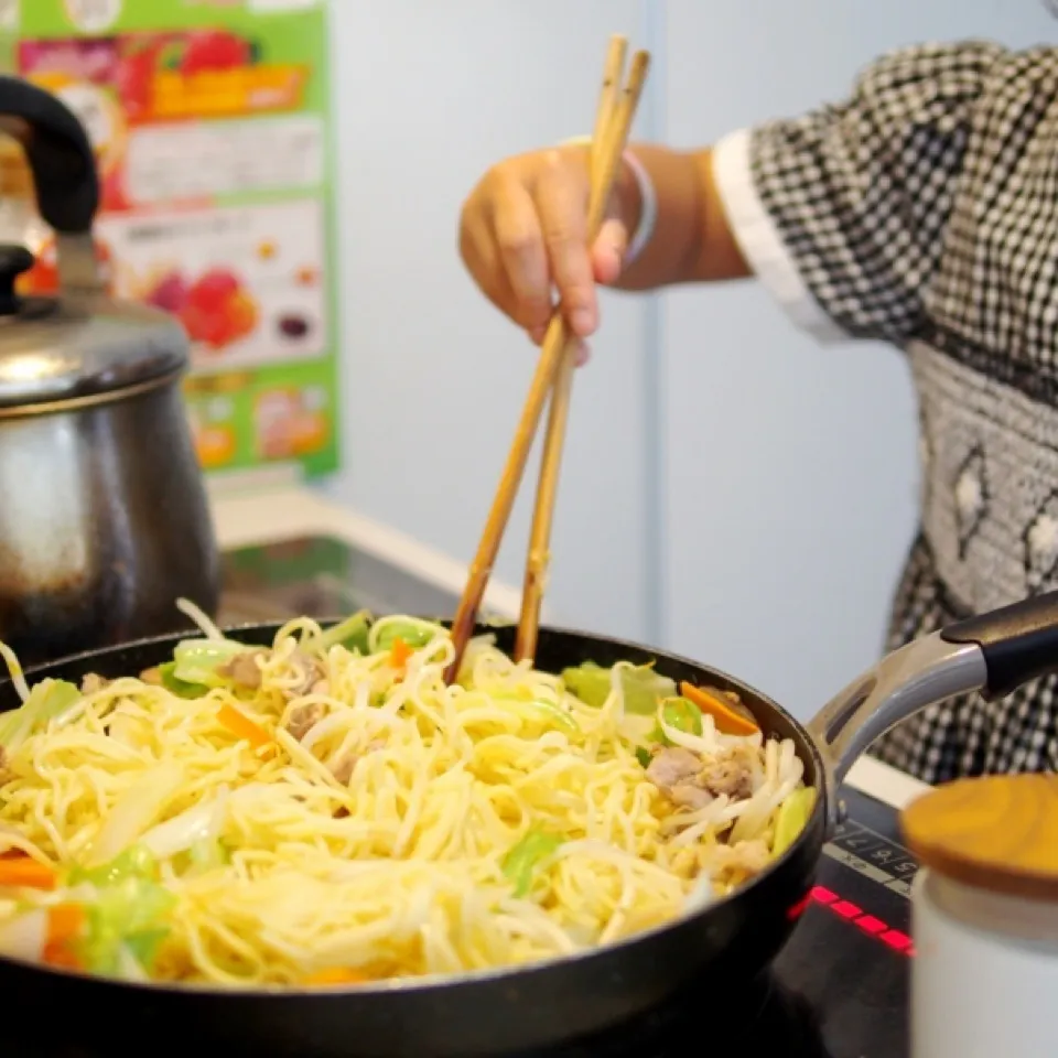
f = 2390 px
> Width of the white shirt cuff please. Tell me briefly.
To fit around the white shirt cuff, the fingers should spread 0.8 in.
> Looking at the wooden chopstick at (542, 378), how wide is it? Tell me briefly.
The wooden chopstick at (542, 378) has a width of 0.3 in.
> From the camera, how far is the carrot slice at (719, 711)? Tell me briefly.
The z-distance from the camera to the carrot slice at (719, 711) is 34.0 in.
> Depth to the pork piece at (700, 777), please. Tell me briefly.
In camera coordinates, the pork piece at (700, 777) has a depth of 32.5 in.
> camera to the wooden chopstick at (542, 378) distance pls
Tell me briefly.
Measured from the camera, the wooden chopstick at (542, 378) is 36.5 in away.
